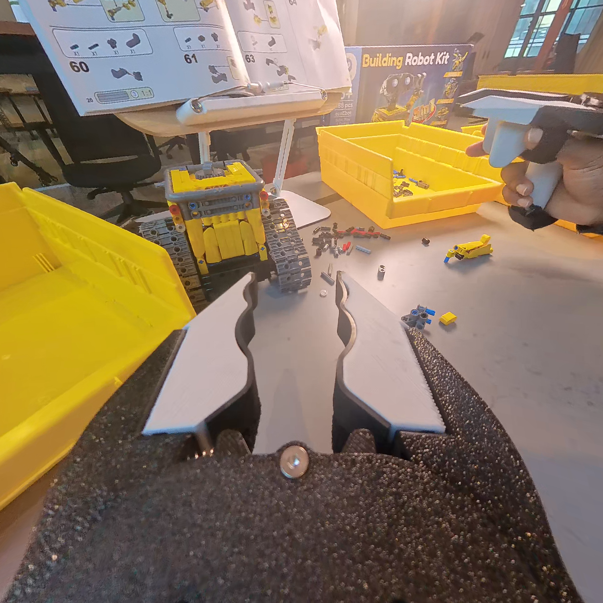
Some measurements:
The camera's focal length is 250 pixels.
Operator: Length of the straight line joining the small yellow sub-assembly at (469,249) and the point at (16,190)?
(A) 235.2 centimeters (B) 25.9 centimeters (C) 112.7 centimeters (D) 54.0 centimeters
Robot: D
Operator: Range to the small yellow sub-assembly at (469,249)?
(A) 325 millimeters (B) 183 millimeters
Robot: A
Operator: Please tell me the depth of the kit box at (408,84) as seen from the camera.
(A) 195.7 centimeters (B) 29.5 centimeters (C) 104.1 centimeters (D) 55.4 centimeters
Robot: D
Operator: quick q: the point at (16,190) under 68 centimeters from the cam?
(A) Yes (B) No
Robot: A
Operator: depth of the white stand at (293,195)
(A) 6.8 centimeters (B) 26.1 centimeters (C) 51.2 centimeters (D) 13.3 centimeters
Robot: C
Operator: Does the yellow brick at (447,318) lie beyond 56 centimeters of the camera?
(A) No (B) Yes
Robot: A
